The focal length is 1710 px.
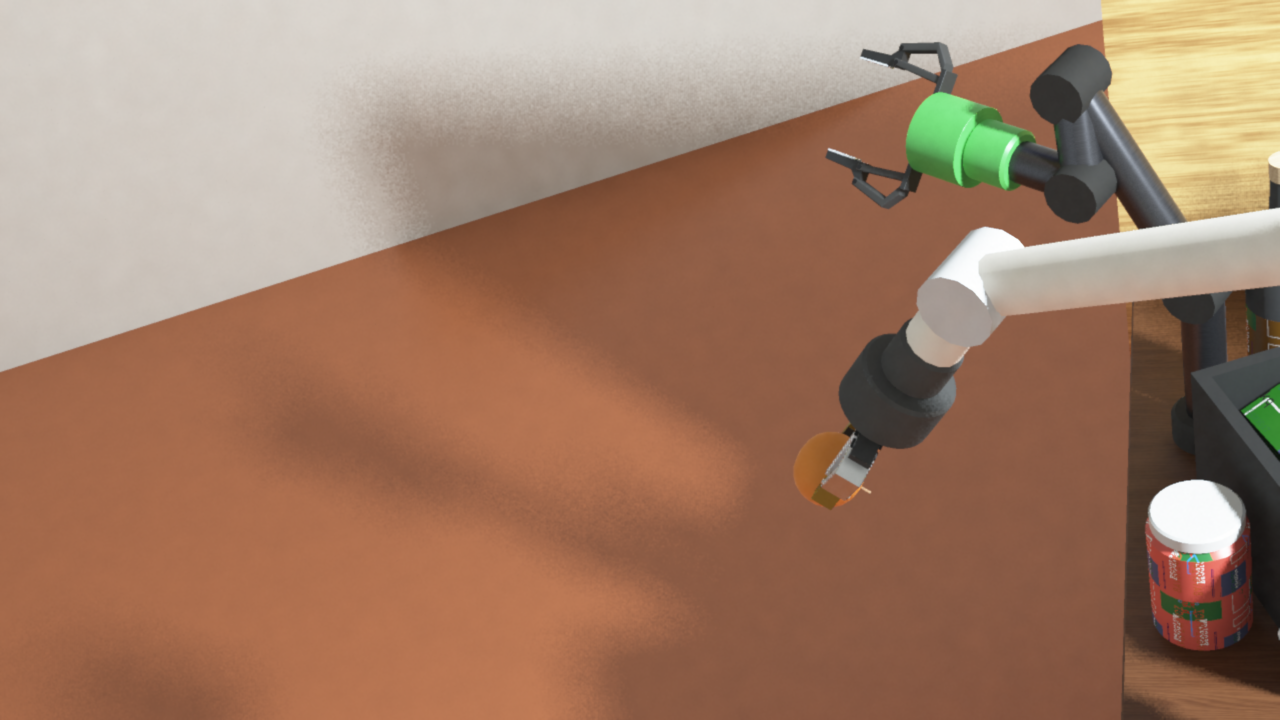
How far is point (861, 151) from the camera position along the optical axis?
3.779 m

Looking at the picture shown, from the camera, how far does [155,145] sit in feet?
12.058

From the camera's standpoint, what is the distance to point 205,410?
355.9cm

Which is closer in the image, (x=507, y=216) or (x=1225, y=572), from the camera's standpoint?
(x=1225, y=572)

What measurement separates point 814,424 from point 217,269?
1.539 meters

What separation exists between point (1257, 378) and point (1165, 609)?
223mm

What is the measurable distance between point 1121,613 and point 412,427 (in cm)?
143.1

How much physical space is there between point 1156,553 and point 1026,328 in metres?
1.741

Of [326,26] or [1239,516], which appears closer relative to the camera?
[1239,516]

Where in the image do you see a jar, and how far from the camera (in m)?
[1200,565], 1.406 m

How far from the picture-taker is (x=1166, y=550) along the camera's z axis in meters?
1.419

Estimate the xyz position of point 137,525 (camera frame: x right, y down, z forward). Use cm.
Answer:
(-96.9, 31.9, 329.0)

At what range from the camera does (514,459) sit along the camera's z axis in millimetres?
3180

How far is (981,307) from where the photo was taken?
1.255 metres

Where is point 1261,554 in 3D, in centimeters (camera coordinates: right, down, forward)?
(53.2, 16.6, 146.0)

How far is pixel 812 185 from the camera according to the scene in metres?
3.712

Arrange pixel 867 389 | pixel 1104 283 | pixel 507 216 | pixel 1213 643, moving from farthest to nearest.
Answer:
pixel 507 216 > pixel 1213 643 > pixel 867 389 > pixel 1104 283

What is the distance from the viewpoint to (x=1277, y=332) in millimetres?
1571
